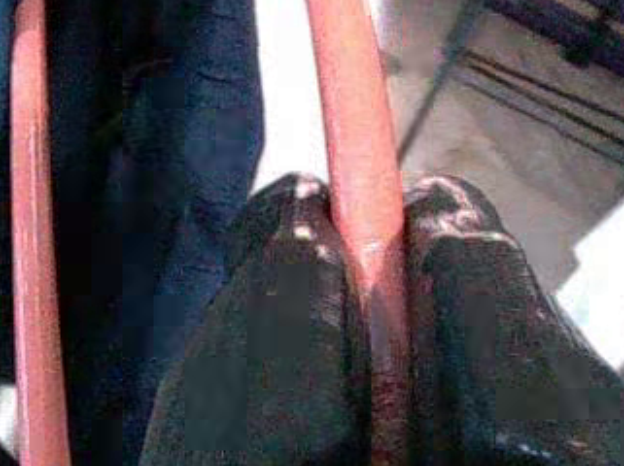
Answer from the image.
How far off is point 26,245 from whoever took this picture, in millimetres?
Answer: 140 mm
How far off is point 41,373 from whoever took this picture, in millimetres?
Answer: 128 mm
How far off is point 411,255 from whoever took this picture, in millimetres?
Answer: 80 mm
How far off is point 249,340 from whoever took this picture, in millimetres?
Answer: 65 mm
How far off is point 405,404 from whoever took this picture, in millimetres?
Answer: 73 mm
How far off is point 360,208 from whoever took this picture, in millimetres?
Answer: 84 mm
